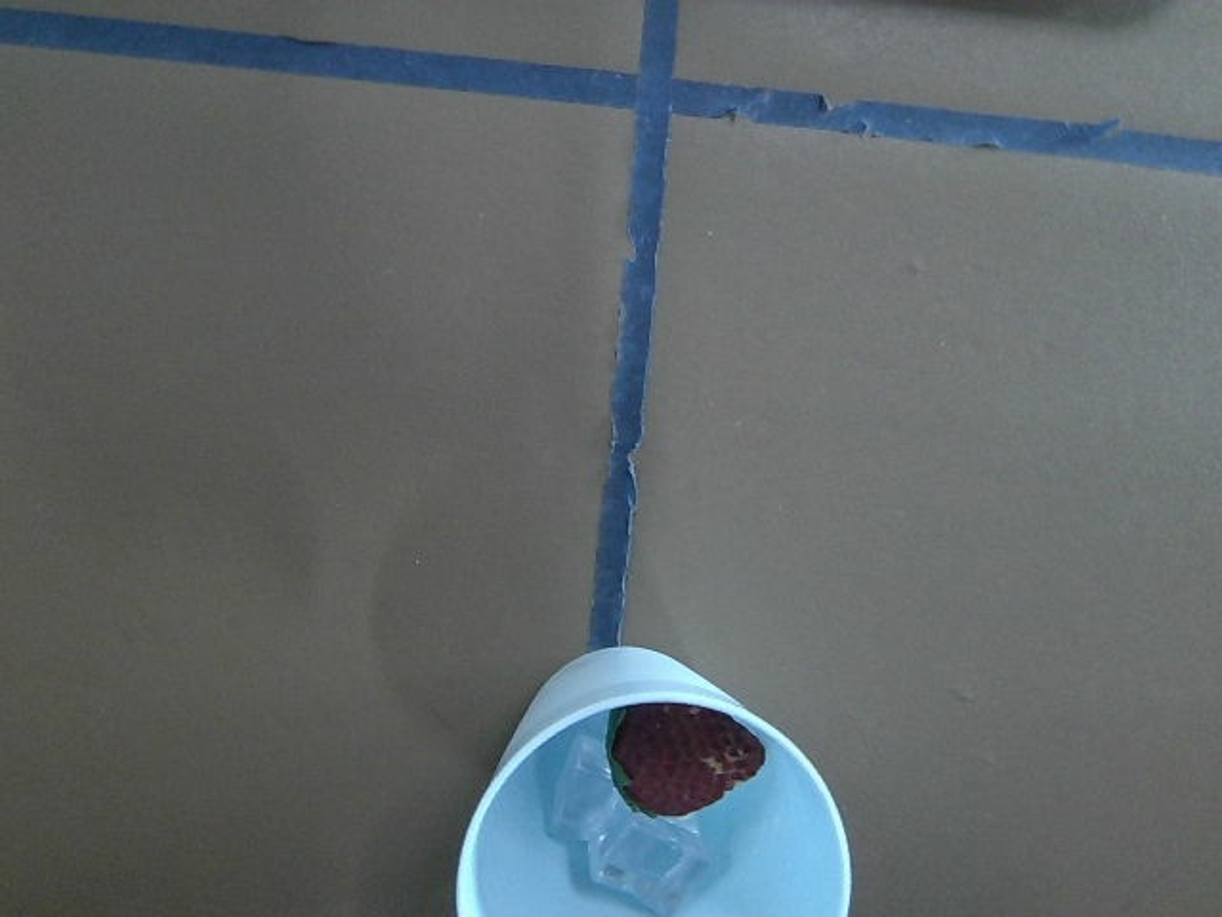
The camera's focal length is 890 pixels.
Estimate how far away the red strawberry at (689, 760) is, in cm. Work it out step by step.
Real size ≈ 3.7 cm
Endpoints: (611, 760), (762, 760)
Size in the image = 762 − 611 = 151 px
Distance from the camera = focal length × real size / size in the image = 890 × 3.7 / 151 = 21.8 cm
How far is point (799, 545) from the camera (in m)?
0.256
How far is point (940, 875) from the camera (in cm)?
26.2
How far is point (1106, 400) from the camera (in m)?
0.260
